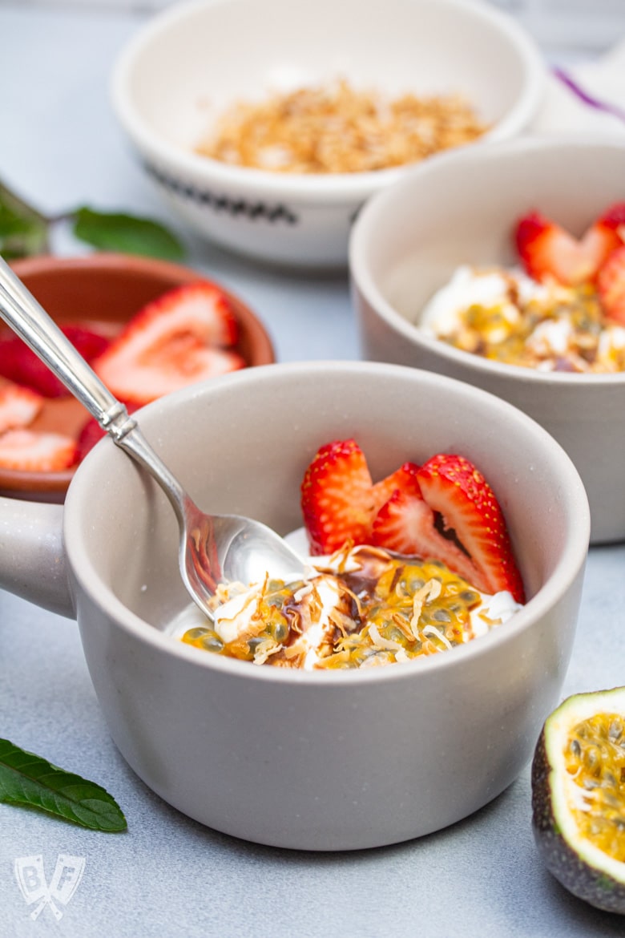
Q1. Checking: how far is the sliced strawberry located at (x=171, y=345) from my camera right now, in cm?
A1. 44.2 cm.

Q2. Q: distance between the mint sprig located at (x=126, y=233) and the sliced strawberry located at (x=171, y=345), in cm?
A2. 6.6 cm.

Q3. Is the mint sprig located at (x=126, y=233) or pixel (x=437, y=424) the nearer one?
A3. Pixel (x=437, y=424).

Q4. Say the depth of pixel (x=62, y=179). [cm]
A4. 54.1 cm.

Q5. Does pixel (x=607, y=527) appear deeper in the image than pixel (x=385, y=628)?
A5. Yes.

Q6. Distance, pixel (x=607, y=527) to pixel (x=62, y=179), in cm?
A6. 23.7 cm.

